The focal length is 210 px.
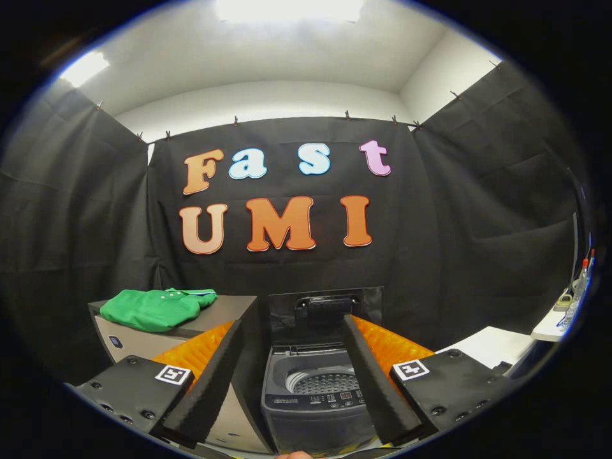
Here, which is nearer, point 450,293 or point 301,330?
point 301,330

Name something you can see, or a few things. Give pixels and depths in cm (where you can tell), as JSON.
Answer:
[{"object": "folded green shirt", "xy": [156, 309], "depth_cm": 34.9}, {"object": "white table", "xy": [491, 347]}, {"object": "low cabinet", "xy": [224, 309], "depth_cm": 47.5}, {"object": "perforated drum", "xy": [325, 382], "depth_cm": 46.9}]

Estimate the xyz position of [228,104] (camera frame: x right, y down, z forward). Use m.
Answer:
(-0.663, -1.306, 1.456)

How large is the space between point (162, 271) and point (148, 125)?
1724mm

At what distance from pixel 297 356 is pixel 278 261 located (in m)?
0.677

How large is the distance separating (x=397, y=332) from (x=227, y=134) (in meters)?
1.944

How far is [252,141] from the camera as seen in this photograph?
4.229ft

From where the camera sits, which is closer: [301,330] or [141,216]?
[301,330]

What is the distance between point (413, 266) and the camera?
115.6 centimetres

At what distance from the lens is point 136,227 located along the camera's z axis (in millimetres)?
1019

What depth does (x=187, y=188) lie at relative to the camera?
3.955ft

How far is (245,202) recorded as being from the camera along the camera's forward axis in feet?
3.958

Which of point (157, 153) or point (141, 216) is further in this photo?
point (157, 153)

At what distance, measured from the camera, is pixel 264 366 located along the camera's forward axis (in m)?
0.559

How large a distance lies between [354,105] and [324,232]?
134.2 cm

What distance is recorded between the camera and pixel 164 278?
43.02 inches

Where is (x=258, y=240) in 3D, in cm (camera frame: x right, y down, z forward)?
(-27.1, 7.2, 117.1)

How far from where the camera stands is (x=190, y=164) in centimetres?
123.7
